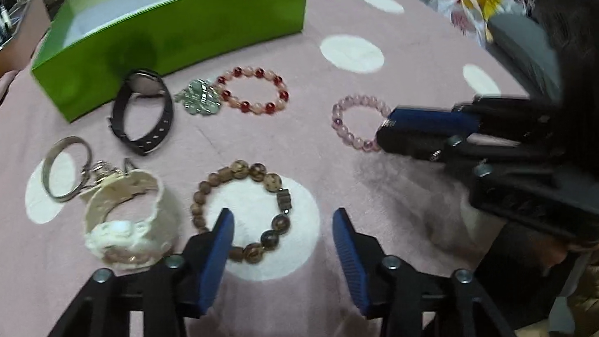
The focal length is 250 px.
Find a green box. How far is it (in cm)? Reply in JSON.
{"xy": [168, 15], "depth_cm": 17.3}
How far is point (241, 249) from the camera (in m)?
0.138
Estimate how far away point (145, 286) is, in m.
0.061
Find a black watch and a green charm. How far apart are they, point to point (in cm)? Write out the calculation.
Black watch: at (145, 83), depth: about 18.9 cm
Green charm: at (200, 98), depth: about 19.6 cm
Difference in the image plane: about 5.2 cm
Depth difference = 19.6 - 18.9 = 0.7 cm
Distance = sqrt(difference in the image plane^2 + depth difference^2) = sqrt(5.2^2 + 0.7^2) = 5.2 cm
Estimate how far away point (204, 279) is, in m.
0.072
